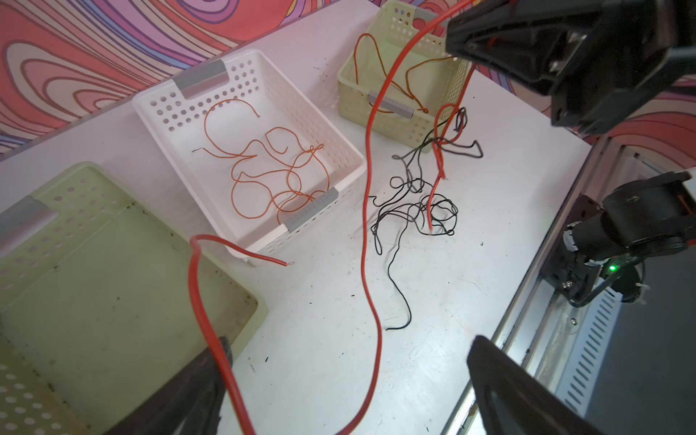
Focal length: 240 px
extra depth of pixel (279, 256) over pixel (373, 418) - 68 mm.
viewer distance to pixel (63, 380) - 273 mm.
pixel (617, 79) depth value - 126 mm.
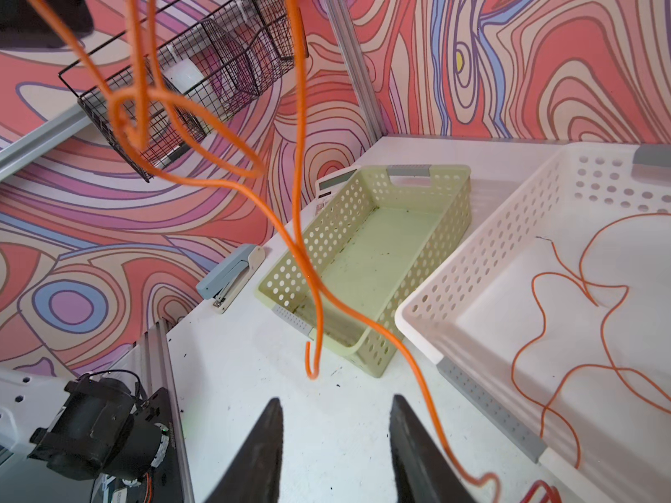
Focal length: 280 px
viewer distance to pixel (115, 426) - 332 mm.
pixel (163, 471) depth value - 373 mm.
